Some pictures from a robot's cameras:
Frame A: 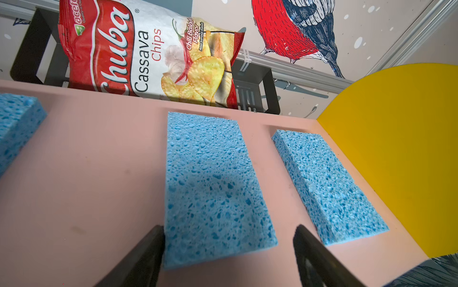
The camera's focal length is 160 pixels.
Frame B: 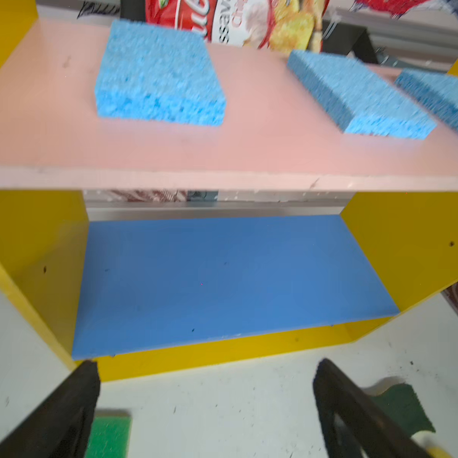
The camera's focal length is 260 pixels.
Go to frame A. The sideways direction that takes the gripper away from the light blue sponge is left.
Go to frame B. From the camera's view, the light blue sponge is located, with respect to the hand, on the left.
